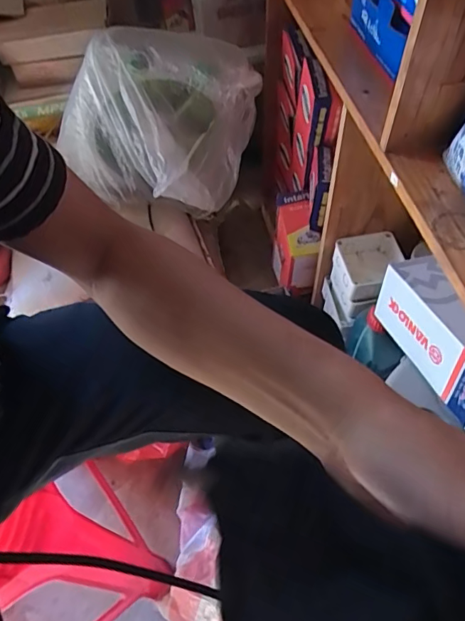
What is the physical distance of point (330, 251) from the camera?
2.907 ft

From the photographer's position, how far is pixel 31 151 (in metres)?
0.30

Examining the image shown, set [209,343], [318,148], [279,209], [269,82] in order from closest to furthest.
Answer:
[209,343]
[318,148]
[279,209]
[269,82]

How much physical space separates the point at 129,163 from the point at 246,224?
45.8 cm

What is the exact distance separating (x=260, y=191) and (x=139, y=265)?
104.2cm

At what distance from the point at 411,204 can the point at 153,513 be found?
0.78 meters

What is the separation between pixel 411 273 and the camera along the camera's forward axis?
65.7 centimetres

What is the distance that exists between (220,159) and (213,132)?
6.0cm

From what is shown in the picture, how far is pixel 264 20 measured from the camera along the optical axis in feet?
3.59

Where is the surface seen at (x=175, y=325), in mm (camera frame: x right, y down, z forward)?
(-37, 10, 306)

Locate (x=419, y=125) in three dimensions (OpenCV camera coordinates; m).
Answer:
(0.221, -0.218, 0.554)

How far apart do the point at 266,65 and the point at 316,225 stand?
0.44m

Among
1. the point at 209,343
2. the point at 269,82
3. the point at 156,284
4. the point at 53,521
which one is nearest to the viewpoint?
the point at 209,343

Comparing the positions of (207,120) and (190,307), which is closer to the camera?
(190,307)

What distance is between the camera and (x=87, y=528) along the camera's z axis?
0.62 m

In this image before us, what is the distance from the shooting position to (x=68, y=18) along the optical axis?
1.07 m

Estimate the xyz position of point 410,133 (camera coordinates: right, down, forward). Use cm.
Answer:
(21.4, -21.2, 56.1)

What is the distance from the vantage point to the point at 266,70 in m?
1.11

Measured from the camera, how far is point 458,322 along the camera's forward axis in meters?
0.58

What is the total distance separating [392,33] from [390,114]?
13.2 cm

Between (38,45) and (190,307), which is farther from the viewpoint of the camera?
(38,45)

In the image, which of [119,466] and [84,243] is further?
[119,466]

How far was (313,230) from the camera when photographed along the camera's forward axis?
0.95m
